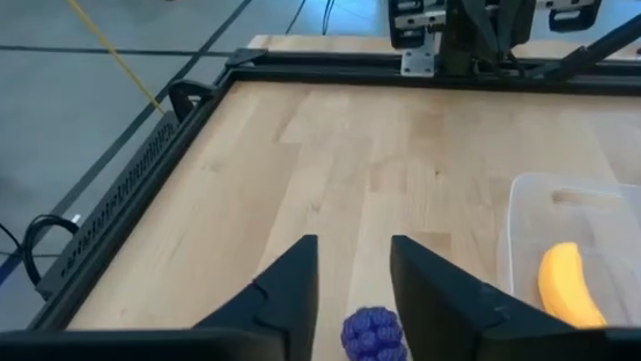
Along the camera's viewing axis, the spot at pixel column 345, row 125 is 53.4 centimetres out.
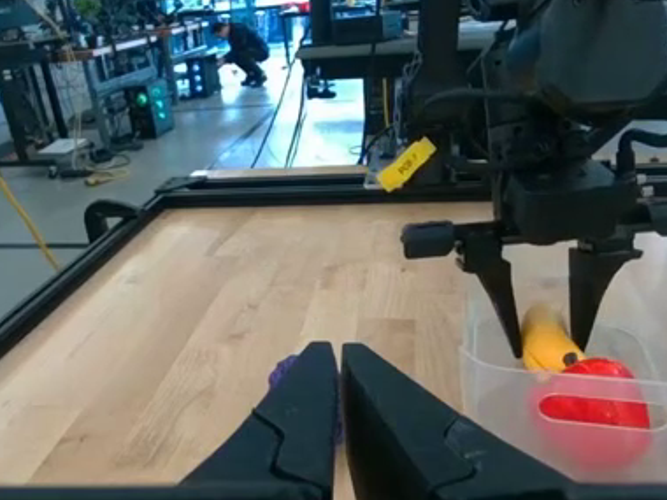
Along the camera's viewing axis, the spot at pixel column 160, row 121 is 493.6 centimetres out.
